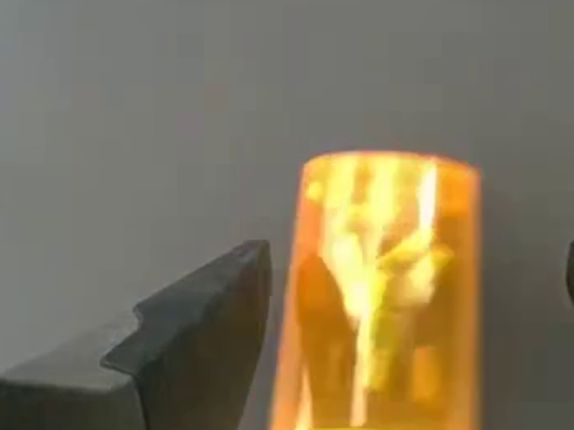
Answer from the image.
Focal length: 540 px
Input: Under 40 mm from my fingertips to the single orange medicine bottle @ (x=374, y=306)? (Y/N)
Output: Y
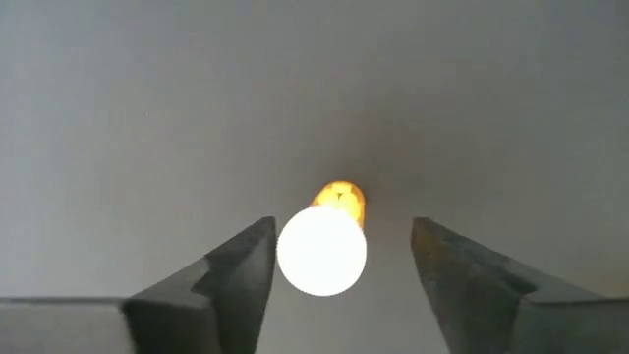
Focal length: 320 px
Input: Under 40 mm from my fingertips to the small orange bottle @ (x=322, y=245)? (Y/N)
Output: Y
